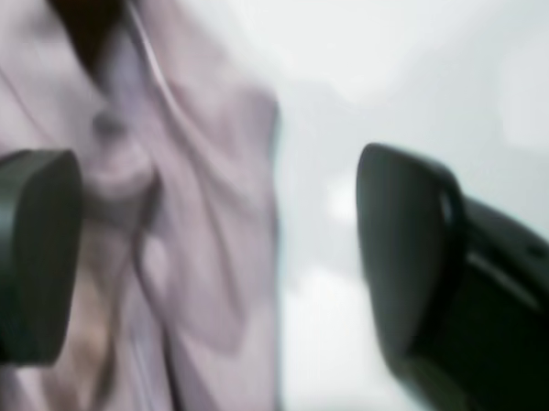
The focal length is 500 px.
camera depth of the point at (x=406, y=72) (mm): 124
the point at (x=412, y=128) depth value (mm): 125
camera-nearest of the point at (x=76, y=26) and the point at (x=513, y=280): point at (x=513, y=280)
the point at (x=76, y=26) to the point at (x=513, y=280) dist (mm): 107
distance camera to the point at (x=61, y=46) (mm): 117
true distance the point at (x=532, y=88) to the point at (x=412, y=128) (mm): 26
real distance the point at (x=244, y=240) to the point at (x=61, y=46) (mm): 66
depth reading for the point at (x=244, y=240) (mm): 128
